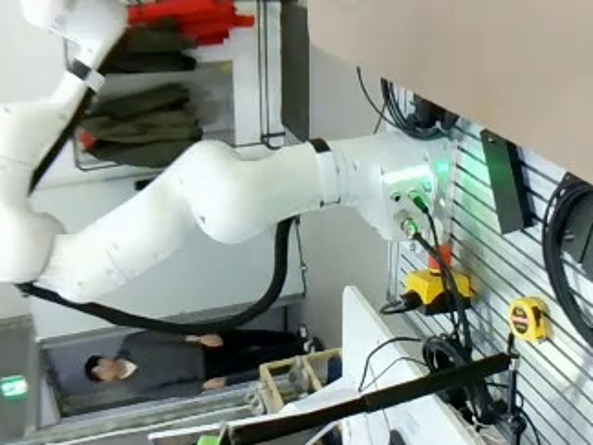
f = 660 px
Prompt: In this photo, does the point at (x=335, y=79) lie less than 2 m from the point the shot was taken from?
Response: No

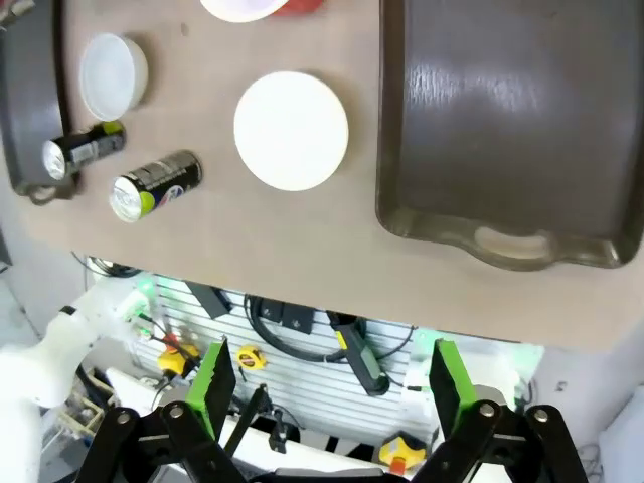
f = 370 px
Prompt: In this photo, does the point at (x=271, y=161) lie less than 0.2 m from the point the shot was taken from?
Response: No

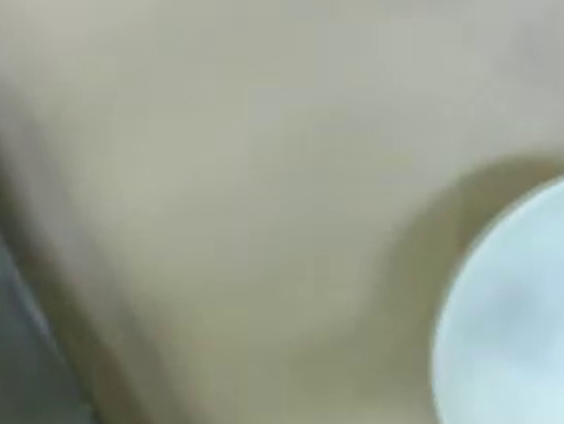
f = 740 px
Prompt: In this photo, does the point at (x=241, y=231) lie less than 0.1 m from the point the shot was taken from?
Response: No

